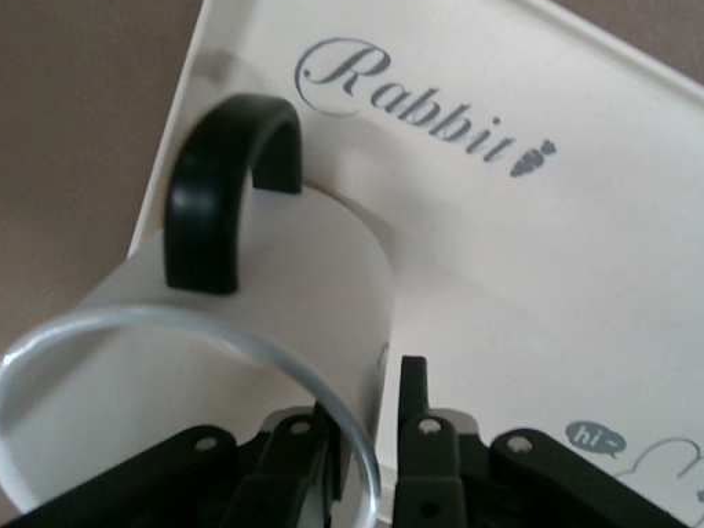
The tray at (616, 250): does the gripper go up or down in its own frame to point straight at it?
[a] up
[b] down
a
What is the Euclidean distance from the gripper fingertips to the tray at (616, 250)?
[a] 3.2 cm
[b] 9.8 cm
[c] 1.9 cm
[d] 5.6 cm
b
